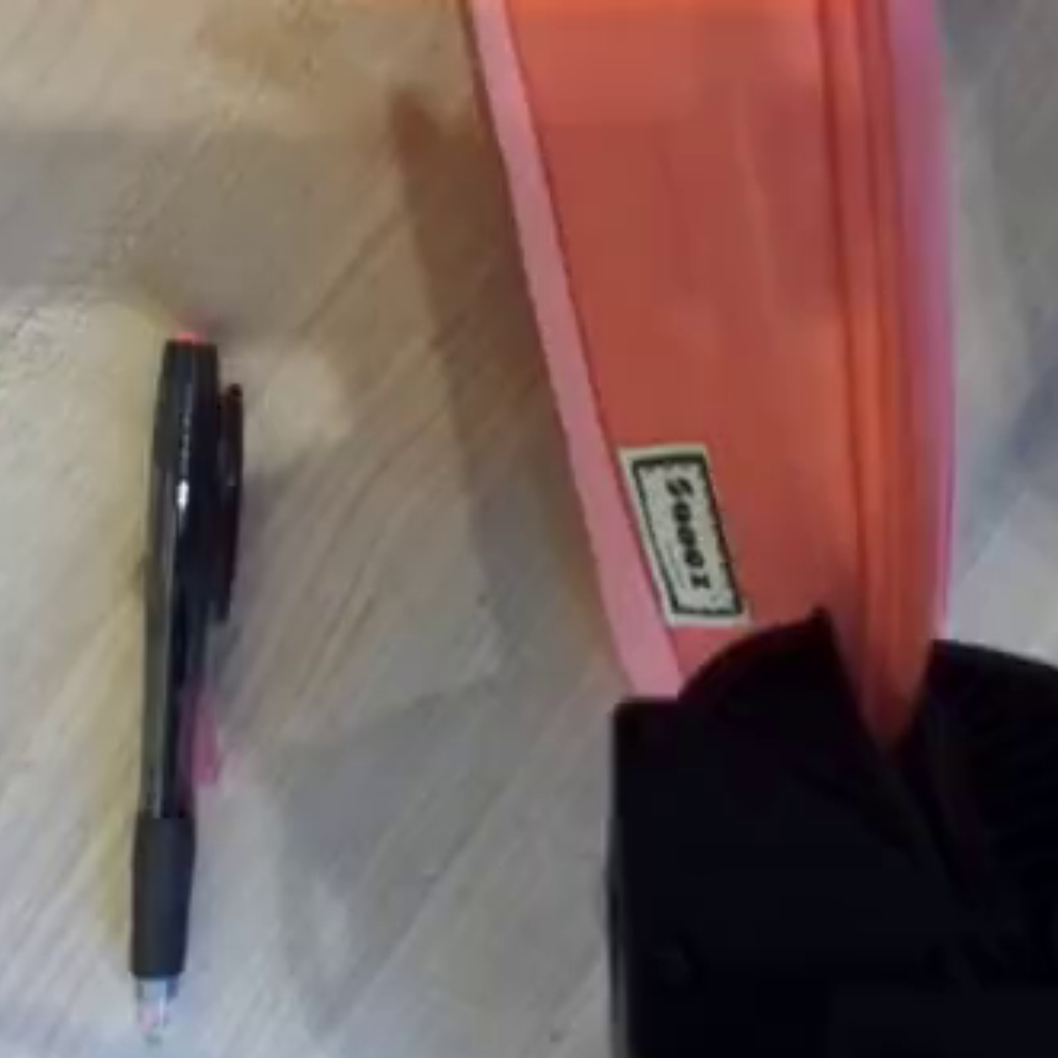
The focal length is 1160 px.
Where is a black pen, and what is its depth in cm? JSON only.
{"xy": [199, 410], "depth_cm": 22.2}
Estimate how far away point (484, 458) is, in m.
0.249
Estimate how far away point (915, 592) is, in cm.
16.4
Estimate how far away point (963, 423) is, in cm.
28.3
